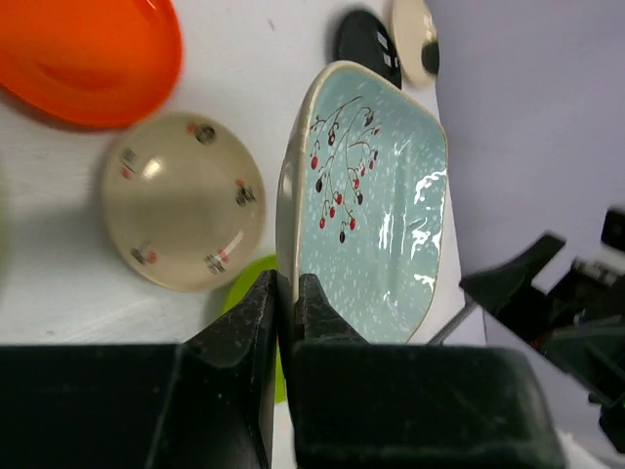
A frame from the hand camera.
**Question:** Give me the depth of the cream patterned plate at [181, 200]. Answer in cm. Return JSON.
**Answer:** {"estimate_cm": 33.2}

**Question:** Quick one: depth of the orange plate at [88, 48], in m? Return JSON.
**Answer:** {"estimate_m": 0.276}

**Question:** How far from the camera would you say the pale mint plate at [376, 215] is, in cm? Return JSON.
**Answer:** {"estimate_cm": 20.4}

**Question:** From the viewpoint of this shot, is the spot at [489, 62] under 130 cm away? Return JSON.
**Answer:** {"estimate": true}

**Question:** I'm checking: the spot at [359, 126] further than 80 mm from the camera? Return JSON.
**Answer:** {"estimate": true}

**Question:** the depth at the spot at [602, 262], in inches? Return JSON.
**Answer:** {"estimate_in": 13.6}

